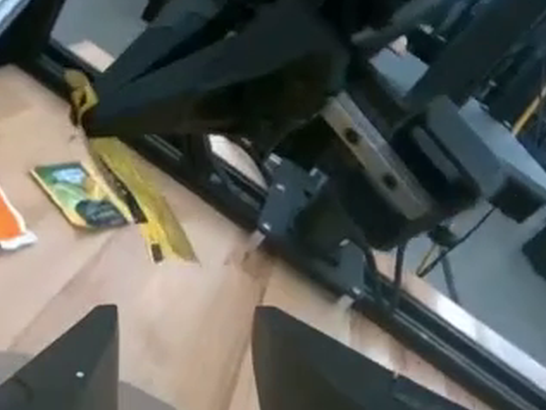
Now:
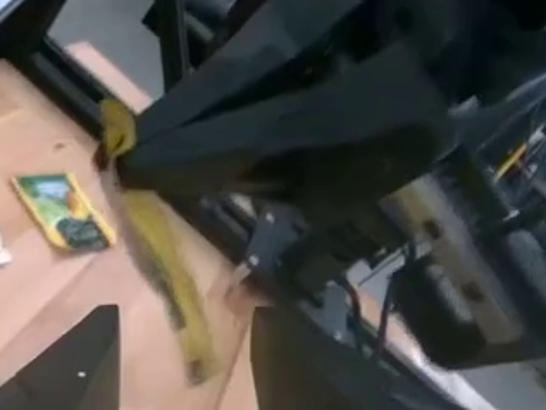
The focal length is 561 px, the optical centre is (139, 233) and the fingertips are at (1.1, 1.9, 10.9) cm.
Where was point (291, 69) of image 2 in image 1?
[216, 26]
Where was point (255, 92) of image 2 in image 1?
[189, 46]
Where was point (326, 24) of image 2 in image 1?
out of view
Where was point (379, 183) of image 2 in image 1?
[301, 102]
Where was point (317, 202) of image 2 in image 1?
[262, 129]
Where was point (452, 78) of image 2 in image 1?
[350, 11]
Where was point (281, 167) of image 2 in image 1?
[228, 106]
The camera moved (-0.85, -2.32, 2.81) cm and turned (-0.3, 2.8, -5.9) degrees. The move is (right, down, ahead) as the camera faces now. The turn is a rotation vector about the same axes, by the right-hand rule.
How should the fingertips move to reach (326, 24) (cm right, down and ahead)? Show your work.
In image 1: out of view, so can't triangulate
Estimated depth ≈ 14.0 cm
Right of the camera = (x − centre x) × depth / focal length = (326 − 139) × 14.0 / 561 = 4.7 cm
Down from the camera = (y − centre y) × depth / focal length = (24 − 233) × 14.0 / 561 = -5.2 cm
From the fingertips = (right, down, depth) − fingertips = (4.7, -5.2, 14.0) − (1.1, 1.9, 10.9) = (3.6, -7.1, 3.1) cm
Between the fingers? no
